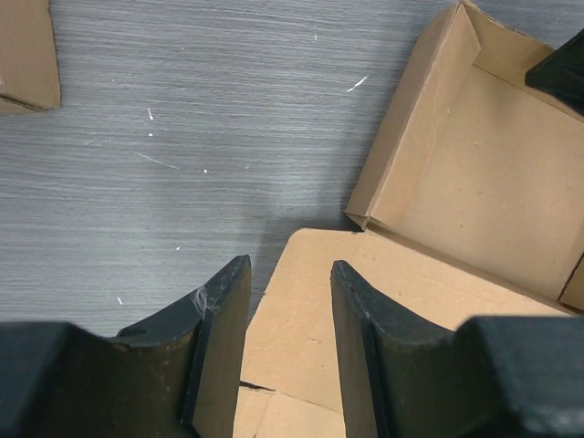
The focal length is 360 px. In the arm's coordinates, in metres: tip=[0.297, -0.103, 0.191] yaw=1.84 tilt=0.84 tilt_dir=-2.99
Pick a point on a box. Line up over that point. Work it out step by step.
Box: at (29, 72)
Spot straight below the gripper: (263, 229)
Error right in the picture ≈ -0.180 m
Error up in the picture ≈ 0.121 m
Picture right, in the arm's axes = (cos(yaw), sin(yaw)) = (cos(1.84), sin(1.84)) = (-0.266, 0.964)
Picture up, in the arm's axes = (-sin(yaw), cos(yaw)) = (-0.964, -0.266)
Move = error right × picture right + error up × picture up = -0.180 × (-0.266, 0.964) + 0.121 × (-0.964, -0.266) = (-0.069, -0.206) m
New position = tip + move = (0.297, -0.103) + (-0.069, -0.206) = (0.228, -0.309) m
Length of the move = √((-0.069)² + (-0.206)²) = 0.217 m
Lined up to begin with (within 0.02 m)? 0.217 ≥ 0.02, so no
